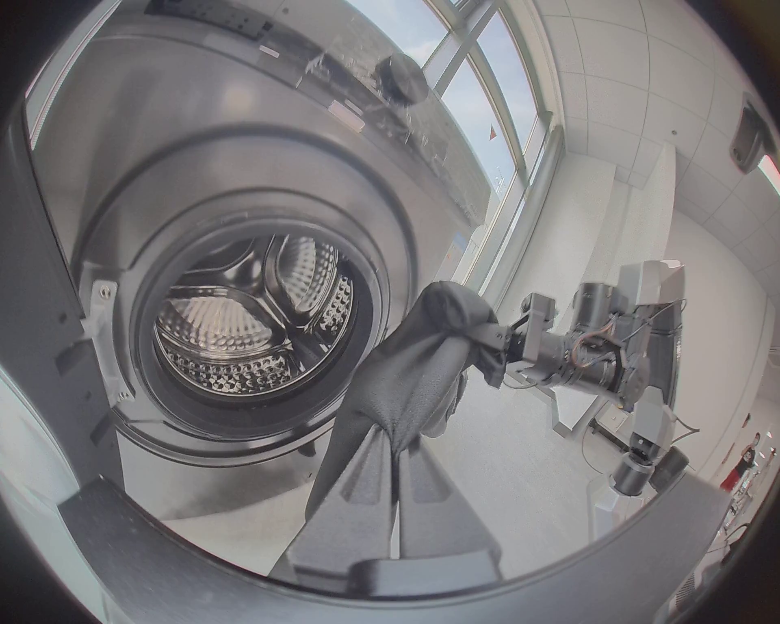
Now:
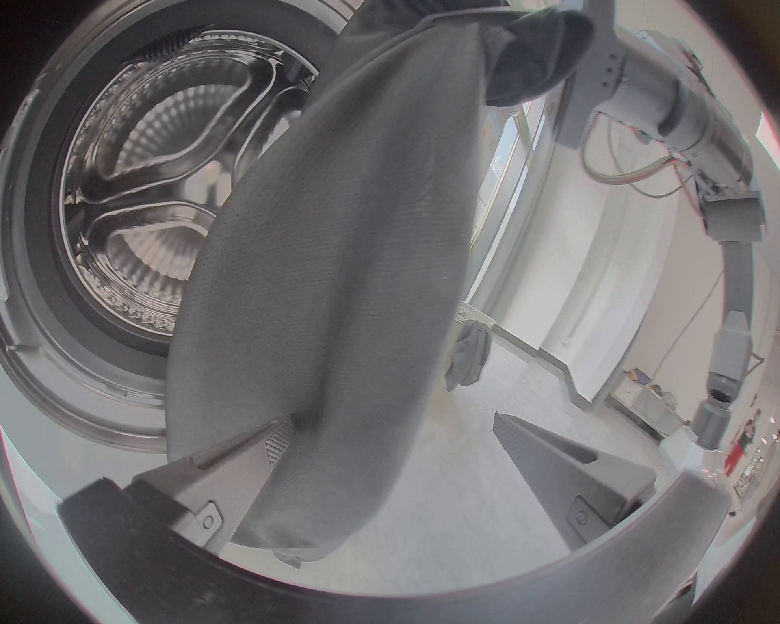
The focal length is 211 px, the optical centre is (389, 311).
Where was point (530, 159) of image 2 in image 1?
[527, 192]
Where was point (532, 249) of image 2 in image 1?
[525, 282]
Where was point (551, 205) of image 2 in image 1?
[545, 241]
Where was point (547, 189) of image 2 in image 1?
[542, 224]
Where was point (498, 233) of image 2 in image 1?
[492, 268]
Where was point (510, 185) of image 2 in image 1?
[505, 223]
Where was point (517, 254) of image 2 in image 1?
[510, 287]
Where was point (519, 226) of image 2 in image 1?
[512, 261]
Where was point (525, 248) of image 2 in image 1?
[518, 281]
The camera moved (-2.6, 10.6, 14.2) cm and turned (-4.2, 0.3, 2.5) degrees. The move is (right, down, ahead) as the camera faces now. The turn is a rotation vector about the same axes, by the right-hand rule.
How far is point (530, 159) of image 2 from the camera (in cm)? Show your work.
Match in image 1: (527, 192)
Lens distortion: too large to triangulate
Estimated depth ≈ 141.7 cm
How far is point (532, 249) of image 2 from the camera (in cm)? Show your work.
Match in image 1: (525, 282)
Lens distortion: too large to triangulate
Estimated depth ≈ 176.3 cm
